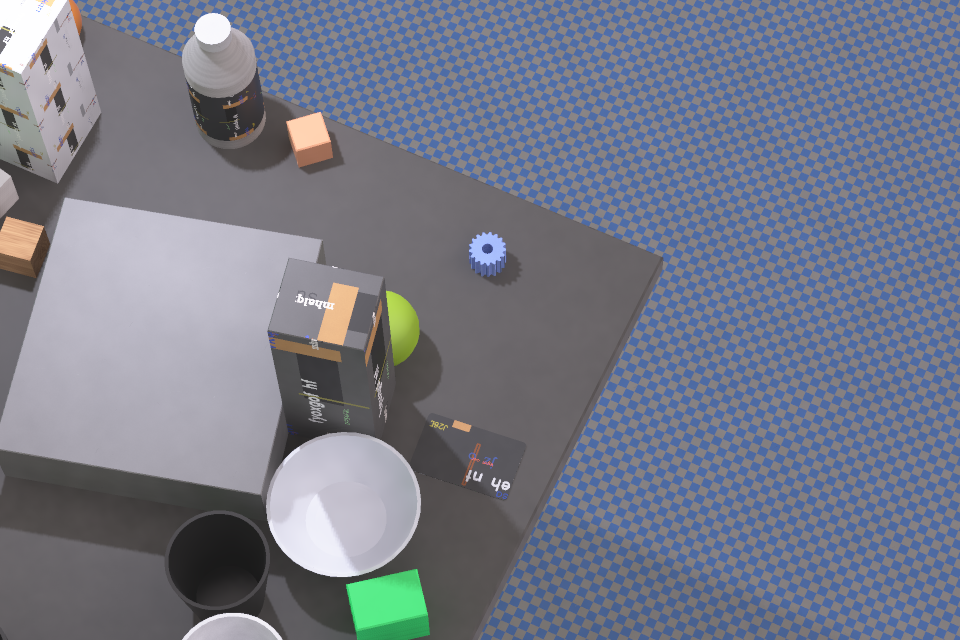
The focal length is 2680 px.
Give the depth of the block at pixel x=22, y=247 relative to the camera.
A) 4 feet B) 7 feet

B) 7 feet

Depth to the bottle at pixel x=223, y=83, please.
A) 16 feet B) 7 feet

B) 7 feet

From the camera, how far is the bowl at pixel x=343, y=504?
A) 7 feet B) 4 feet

A) 7 feet

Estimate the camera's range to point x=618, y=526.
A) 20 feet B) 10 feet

B) 10 feet

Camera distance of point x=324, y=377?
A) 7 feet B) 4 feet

A) 7 feet

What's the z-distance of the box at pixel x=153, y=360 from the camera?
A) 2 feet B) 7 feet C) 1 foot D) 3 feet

B) 7 feet

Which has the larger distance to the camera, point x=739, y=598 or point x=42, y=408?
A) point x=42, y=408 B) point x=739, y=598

B) point x=739, y=598

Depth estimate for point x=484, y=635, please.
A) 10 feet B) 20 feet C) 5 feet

A) 10 feet

